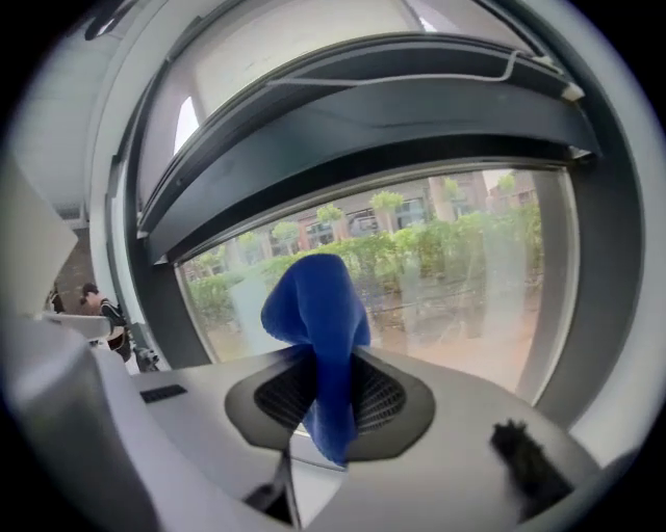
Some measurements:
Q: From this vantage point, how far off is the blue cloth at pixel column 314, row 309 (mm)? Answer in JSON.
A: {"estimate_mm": 96}
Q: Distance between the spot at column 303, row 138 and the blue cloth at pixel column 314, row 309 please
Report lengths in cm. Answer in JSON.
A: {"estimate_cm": 13.1}
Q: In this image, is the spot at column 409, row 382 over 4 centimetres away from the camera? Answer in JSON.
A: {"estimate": true}
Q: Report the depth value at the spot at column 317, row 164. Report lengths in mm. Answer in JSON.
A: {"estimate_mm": 107}
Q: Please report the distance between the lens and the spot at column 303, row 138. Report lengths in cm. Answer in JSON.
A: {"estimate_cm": 10.5}
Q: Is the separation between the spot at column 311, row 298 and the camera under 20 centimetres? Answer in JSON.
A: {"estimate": true}
